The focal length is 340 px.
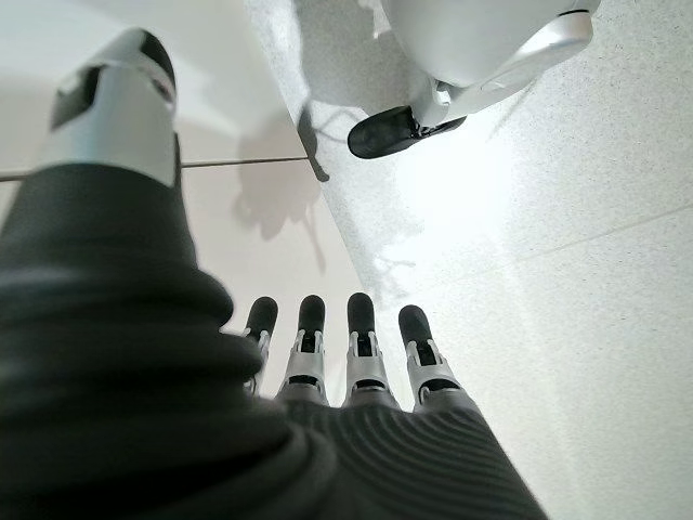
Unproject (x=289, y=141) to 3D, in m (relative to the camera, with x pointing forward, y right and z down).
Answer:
(0.431, -0.042, -0.125)

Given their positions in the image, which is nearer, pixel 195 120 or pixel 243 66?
pixel 195 120

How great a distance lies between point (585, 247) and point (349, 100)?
44.7 cm

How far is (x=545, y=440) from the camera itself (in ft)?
2.009

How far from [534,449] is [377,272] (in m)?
0.415

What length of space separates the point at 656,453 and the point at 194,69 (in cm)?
91.1

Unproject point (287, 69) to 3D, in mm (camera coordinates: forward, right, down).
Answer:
(529, -55, -262)

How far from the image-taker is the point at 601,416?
1.987 feet

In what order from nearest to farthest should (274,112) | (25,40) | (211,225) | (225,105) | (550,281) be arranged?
(25,40) → (211,225) → (225,105) → (274,112) → (550,281)

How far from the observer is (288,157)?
406mm

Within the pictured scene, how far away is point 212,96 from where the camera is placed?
256mm

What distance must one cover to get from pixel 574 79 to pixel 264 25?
46.4 centimetres

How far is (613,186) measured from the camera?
1.776 feet

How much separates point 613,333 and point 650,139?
31.2cm

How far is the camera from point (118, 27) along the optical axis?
0.177 m

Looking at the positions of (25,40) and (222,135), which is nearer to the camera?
(25,40)

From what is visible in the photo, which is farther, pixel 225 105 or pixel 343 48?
pixel 343 48

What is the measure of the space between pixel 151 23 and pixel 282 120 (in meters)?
0.235

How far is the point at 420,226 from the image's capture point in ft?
1.901

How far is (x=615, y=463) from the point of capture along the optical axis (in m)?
0.614

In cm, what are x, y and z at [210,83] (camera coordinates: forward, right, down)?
(26.1, -8.5, -11.8)

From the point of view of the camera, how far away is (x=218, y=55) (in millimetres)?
298

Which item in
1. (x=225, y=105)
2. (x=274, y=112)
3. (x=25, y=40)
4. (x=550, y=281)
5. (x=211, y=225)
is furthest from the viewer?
(x=550, y=281)
